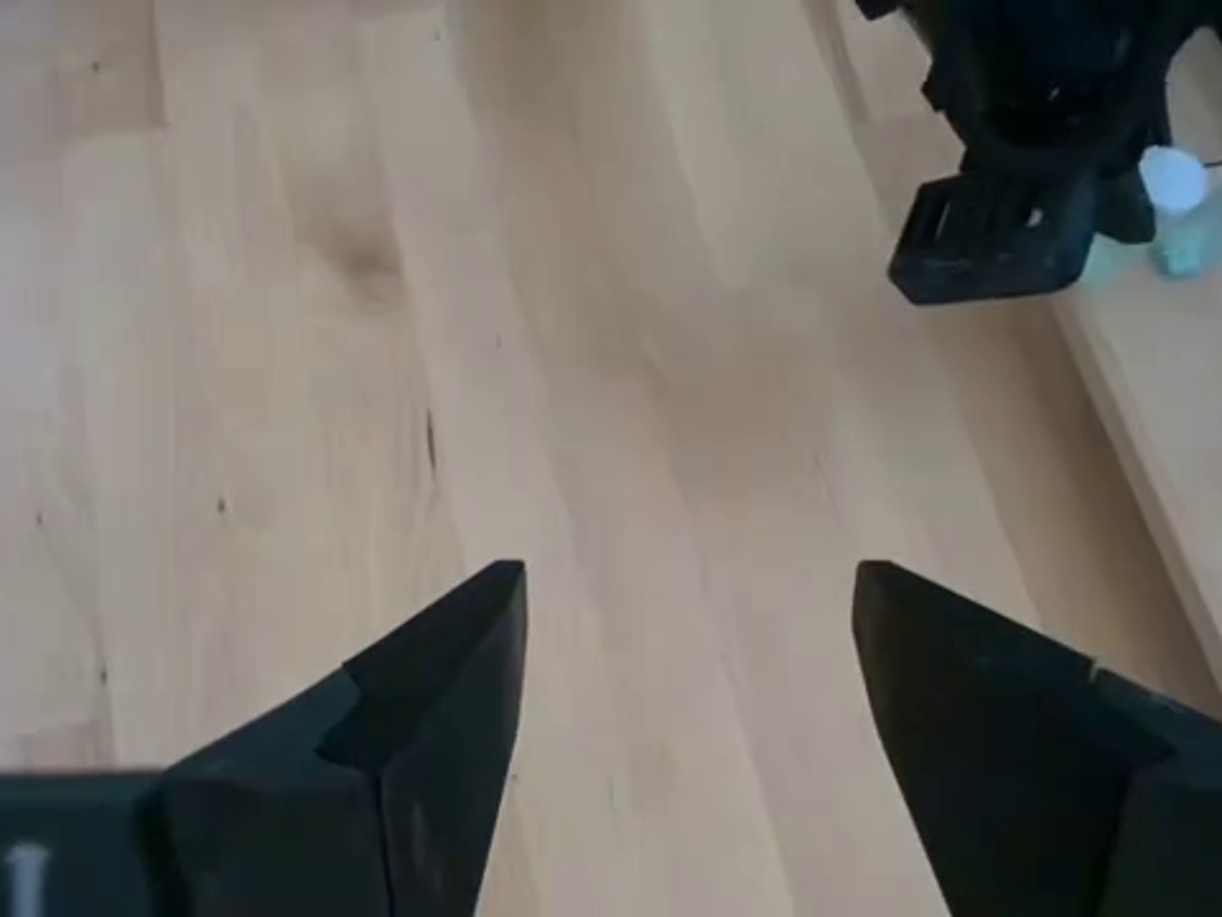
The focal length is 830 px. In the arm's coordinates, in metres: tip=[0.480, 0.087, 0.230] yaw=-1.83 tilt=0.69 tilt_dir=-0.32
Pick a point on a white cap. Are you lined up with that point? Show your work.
White cap: pixel (1169, 166)
Where the gripper would land if lowered straight down: (624, 691)
Offset right in the image ≈ 0.192 m
Offset up in the image ≈ 0.178 m
Image right, in the arm's axes = (cos(yaw), sin(yaw)) = (cos(-1.83), sin(-1.83)) = (-0.256, -0.967)
Image up, in the arm's axes = (-sin(yaw), cos(yaw)) = (0.967, -0.256)
Move = offset right · image right + offset up · image up = 0.192 · (-0.256, -0.967) + 0.178 · (0.967, -0.256) = (0.123, -0.231) m
Target = tip + move = (0.480, 0.087) + (0.123, -0.231) = (0.603, -0.144) m
Distance to move = √(0.123² + (-0.231)²) = 0.262 m
Lined up (within 0.02 m)? 0.262 ≥ 0.02, so no
